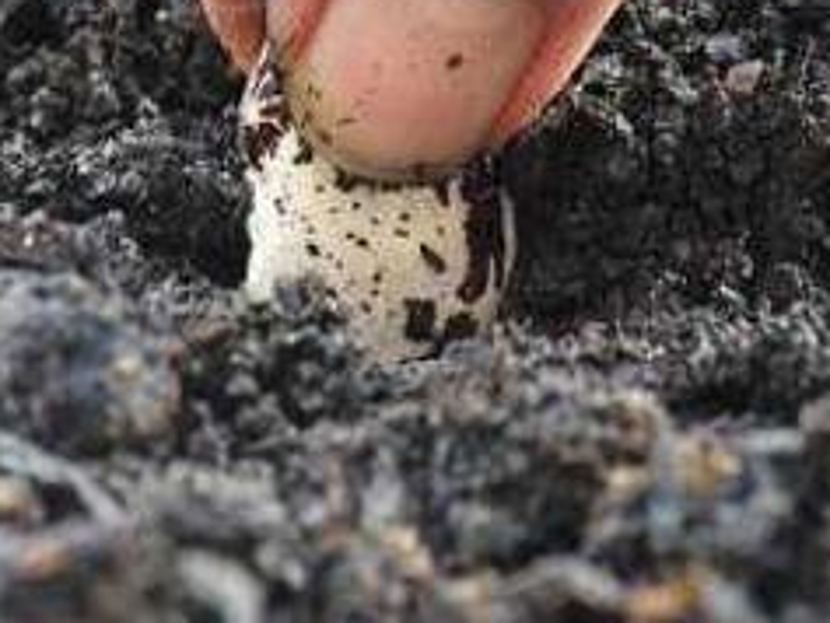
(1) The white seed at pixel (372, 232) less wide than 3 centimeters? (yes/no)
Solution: yes
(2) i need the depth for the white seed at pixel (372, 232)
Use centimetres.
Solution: around 25.0 centimeters
